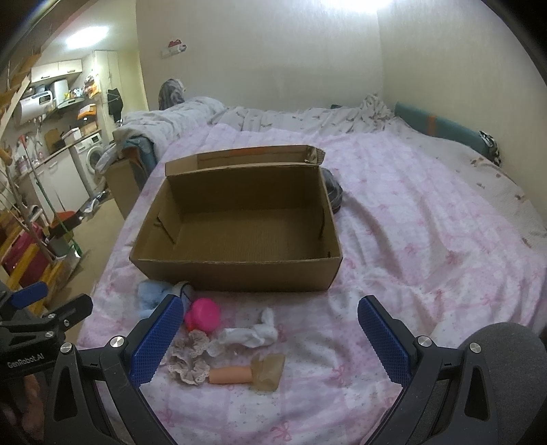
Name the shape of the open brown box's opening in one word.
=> Rectangular
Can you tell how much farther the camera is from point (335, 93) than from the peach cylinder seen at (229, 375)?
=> 1.179m.
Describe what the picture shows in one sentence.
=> A gripper's dark jaws with blue inner pads reach over a bed with a pale pink cover, where an open brown box sits behind a few small items, including a bright pink one, with a cluttered room in the background.
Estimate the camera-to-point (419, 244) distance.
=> 0.322m.
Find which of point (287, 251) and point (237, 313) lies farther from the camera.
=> Point (287, 251).
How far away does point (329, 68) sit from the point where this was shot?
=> 1.240m.
